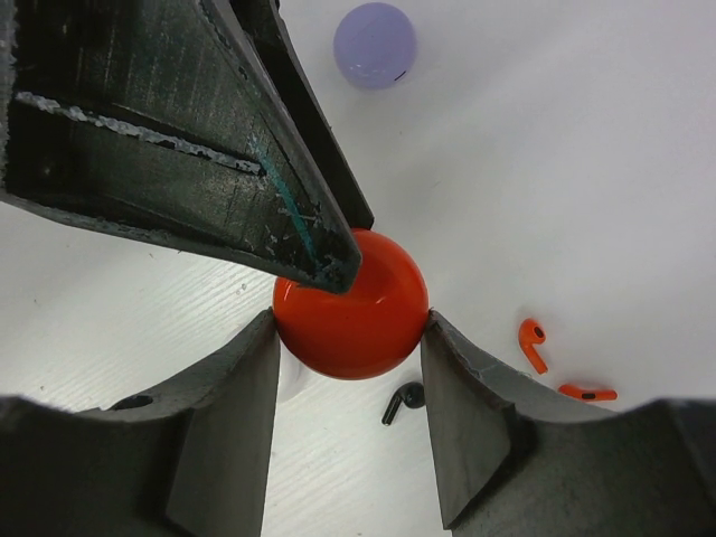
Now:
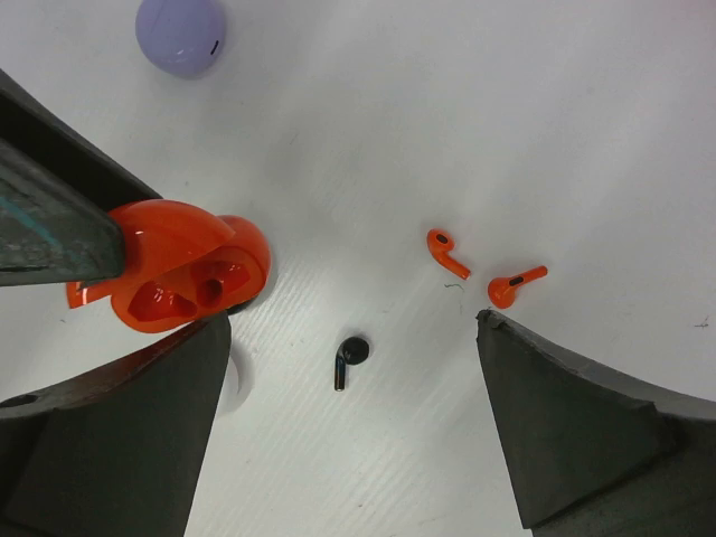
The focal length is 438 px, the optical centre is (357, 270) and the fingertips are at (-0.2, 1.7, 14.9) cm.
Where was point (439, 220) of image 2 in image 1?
[536, 313]
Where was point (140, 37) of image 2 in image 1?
[337, 41]
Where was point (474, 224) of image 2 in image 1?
[566, 328]
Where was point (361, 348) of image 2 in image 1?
[422, 396]
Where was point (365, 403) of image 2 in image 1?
[402, 444]
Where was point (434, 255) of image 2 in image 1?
[521, 342]
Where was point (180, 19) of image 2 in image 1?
[382, 40]
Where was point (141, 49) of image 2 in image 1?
[333, 50]
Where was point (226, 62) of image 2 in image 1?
[401, 88]
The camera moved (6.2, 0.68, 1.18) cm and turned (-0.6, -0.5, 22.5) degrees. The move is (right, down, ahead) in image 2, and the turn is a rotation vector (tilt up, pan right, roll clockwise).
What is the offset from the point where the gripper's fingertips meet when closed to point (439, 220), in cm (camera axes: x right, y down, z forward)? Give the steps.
In image 1: (536, 313)
Lens distortion: small
Without the rotation = (536, 313) rotated by (0.6, 0.5, -22.5) degrees = (542, 236)
Shift in x = 542 - 439 = 103 px
Pixels from centre = 542 - 357 = 185 px
Depth = (focal length × move right - pixels from centre × move ahead) / shift = (438 × 6.2 - 185 × 1.18) / 103 = (2715.6 - 218.3) / 103 = 2497.3 / 103 = 24.2 cm
Right of the camera = (x - centre x) × depth / focal length = (439 - 357) × 24.2 / 438 = 4.5 cm
Down from the camera = (y - centre y) × depth / focal length = (220 - 270) × 24.2 / 438 = -2.8 cm
Offset = (right, down, depth) - fingertips = (4.5, -2.8, 24.2) - (-0.2, 1.7, 14.9) = (4.7, -4.5, 9.3) cm
Would closing now pinch that exact spot? no
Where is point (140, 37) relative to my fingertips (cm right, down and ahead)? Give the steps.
In image 1: (337, 41)
Lens distortion: small
Without the rotation = (337, 41) rotated by (0.6, 0.5, -22.5) degrees = (253, 60)
Shift in x = 253 - 140 = 113 px
Pixels from centre = 253 - 357 = -104 px
Depth = (focal length × move right - pixels from centre × move ahead) / shift = (438 × 6.2 - (-104) × 1.18) / 113 = (2715.6 - (-122.72)) / 113 = 2838.32 / 113 = 25.1 cm
Right of the camera ≈ -12.6 cm
Down from the camera ≈ -13.5 cm
Offset = (right, down, depth) - fingertips = (-12.6, -13.5, 25.1) - (-0.2, 1.7, 14.9) = (-12.4, -15.2, 10.2) cm
Would closing now pinch that exact spot? no
